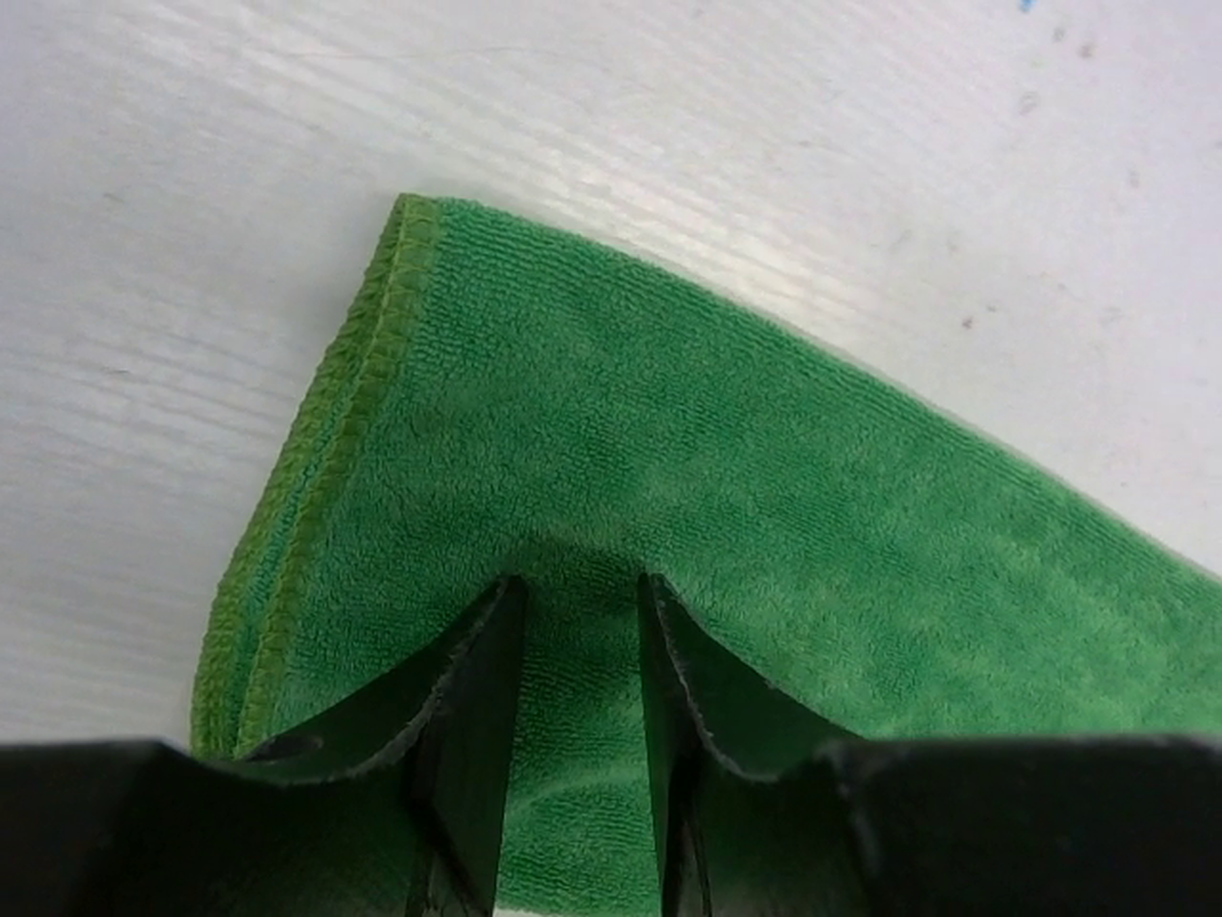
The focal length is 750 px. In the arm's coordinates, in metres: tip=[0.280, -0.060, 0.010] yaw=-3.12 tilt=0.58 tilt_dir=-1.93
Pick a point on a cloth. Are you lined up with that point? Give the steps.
Cloth: at (537, 405)
Going straight down, the gripper lands at: (579, 581)
Offset right in the image ≈ -0.008 m
Offset up in the image ≈ 0.037 m
Image right, in the arm's axes = (cos(yaw), sin(yaw)) = (cos(-3.12), sin(-3.12)) = (-1.000, -0.022)
Image up, in the arm's axes = (-sin(yaw), cos(yaw)) = (0.022, -1.000)
Move = offset right × image right + offset up × image up = -0.008 × (-1.000, -0.022) + 0.037 × (0.022, -1.000) = (0.009, -0.037) m
New position = tip + move = (0.280, -0.060) + (0.009, -0.037) = (0.289, -0.097) m
Distance to move = √(0.009² + (-0.037)²) = 0.038 m
Lined up (within 0.02 m)? 0.038 ≥ 0.02, so no
